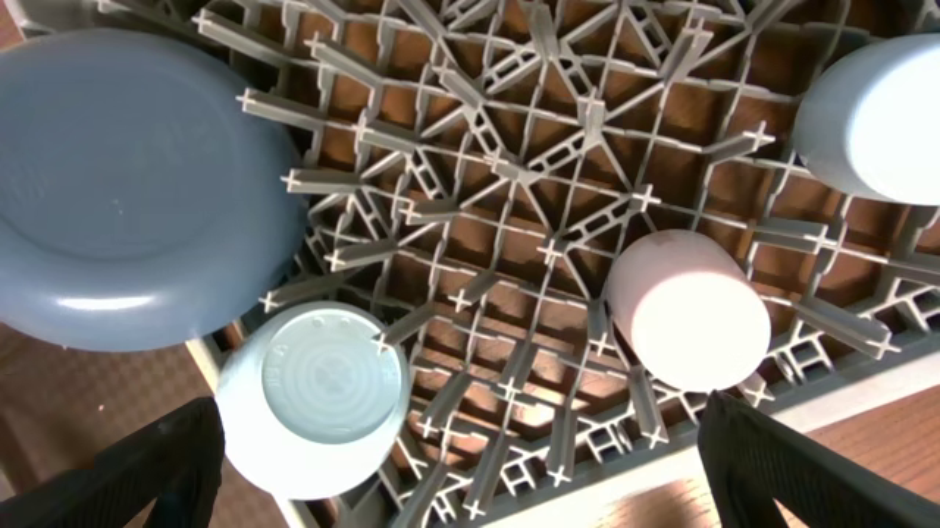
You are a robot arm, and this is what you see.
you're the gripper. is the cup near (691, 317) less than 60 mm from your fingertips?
No
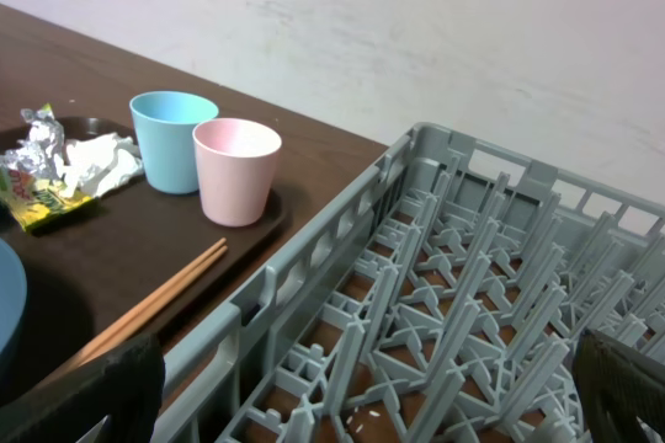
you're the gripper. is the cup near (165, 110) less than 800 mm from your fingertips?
Yes
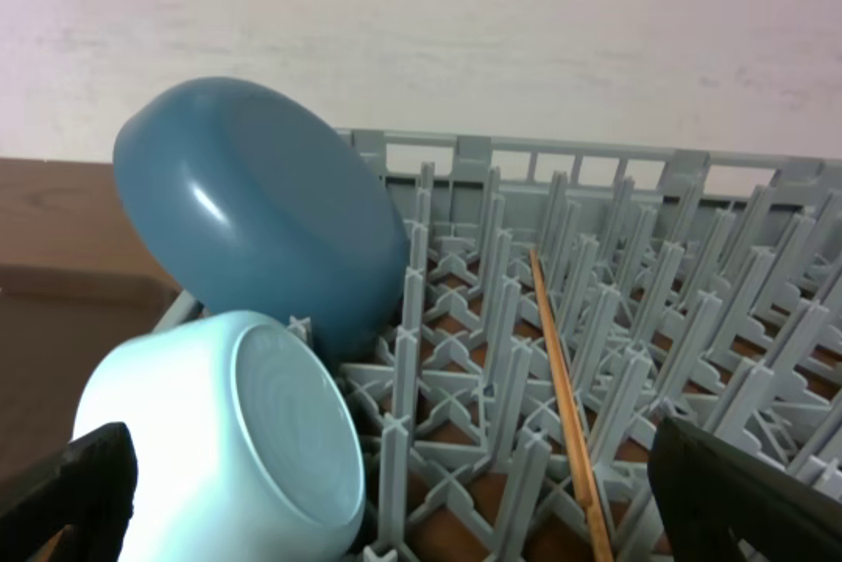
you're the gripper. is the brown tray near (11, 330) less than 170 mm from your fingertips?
No
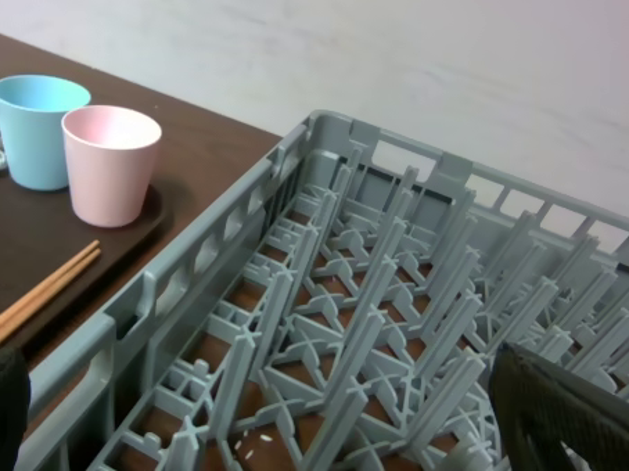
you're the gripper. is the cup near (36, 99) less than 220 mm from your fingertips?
No
